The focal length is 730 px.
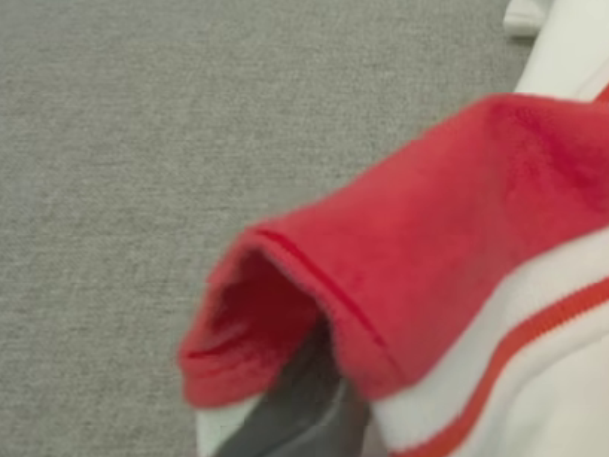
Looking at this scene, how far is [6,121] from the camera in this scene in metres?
0.239

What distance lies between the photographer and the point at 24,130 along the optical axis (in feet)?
0.768

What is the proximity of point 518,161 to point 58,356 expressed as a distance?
11.1cm

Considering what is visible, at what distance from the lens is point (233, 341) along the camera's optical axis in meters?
0.101

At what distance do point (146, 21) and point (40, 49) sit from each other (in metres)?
0.034

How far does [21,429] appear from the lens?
159mm

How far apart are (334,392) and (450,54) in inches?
6.62

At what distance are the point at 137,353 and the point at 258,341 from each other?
72mm

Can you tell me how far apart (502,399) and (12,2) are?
0.258 m

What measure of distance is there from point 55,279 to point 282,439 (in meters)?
0.121

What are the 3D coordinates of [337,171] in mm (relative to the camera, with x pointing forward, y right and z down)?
(194, 9, -15)

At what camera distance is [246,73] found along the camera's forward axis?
0.779 feet

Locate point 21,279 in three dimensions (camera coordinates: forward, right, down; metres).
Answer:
(0.190, -0.063, 0.012)

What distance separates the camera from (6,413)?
0.533 feet

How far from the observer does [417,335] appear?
0.084 meters

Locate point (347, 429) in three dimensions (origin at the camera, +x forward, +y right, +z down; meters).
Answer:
(0.087, 0.005, 0.024)

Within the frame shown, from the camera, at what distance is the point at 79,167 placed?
215 millimetres

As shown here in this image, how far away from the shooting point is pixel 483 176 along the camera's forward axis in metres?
0.100
